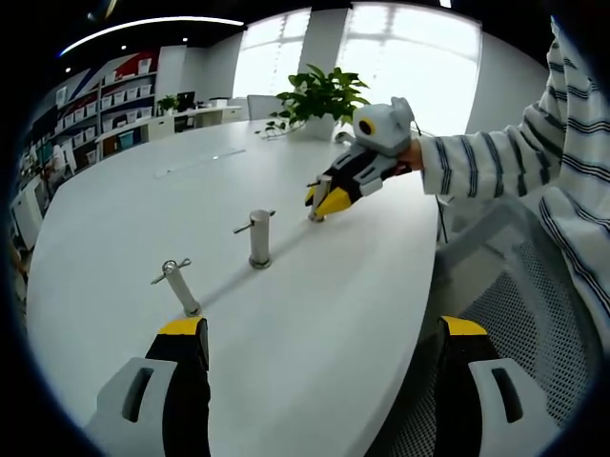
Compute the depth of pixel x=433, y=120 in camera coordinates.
70.3in

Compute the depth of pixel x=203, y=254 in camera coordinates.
8.6in

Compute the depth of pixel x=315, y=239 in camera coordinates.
11.0in

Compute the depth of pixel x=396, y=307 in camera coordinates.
8.2in

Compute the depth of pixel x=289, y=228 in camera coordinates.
11.3in

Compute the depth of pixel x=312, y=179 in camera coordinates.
17.5in

